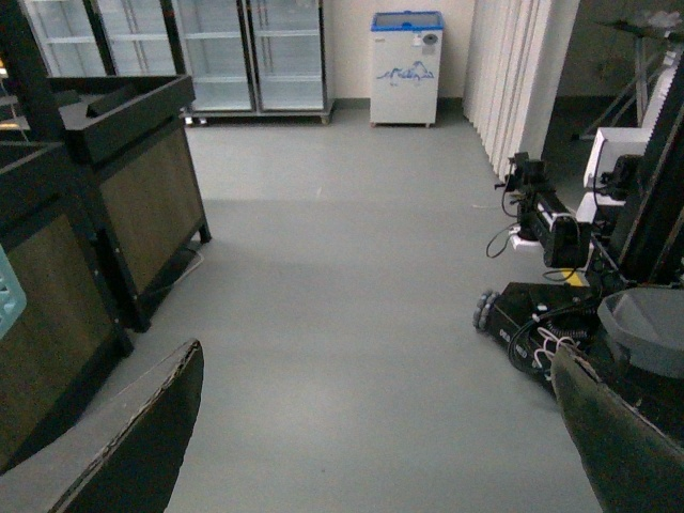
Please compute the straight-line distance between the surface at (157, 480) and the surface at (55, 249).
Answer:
46.3 in
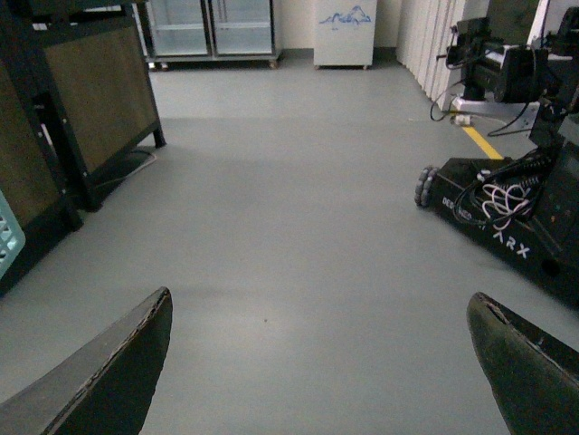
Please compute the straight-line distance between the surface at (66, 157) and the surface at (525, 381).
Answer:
58.2 in
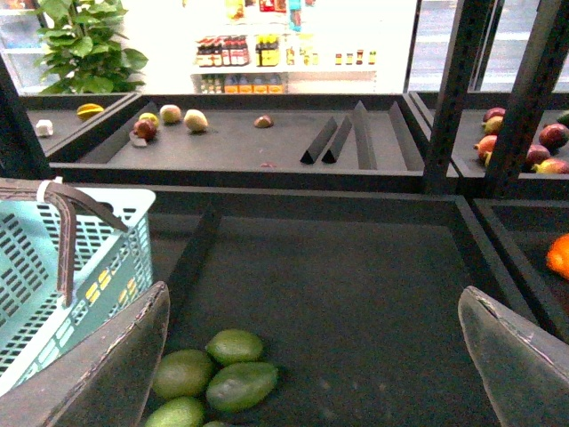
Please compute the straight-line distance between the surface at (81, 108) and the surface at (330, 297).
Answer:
56.8 in
